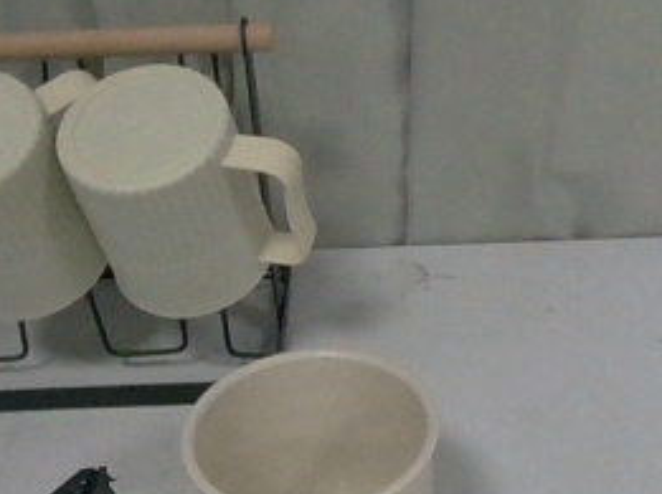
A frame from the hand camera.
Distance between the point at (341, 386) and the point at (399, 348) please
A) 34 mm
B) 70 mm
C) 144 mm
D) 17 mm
C)
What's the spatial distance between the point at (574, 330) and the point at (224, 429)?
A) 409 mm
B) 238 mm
B)
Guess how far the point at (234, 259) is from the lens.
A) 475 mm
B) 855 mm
A)
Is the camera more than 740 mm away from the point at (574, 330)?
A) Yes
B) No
B)
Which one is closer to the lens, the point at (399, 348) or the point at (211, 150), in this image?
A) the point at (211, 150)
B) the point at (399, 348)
A)
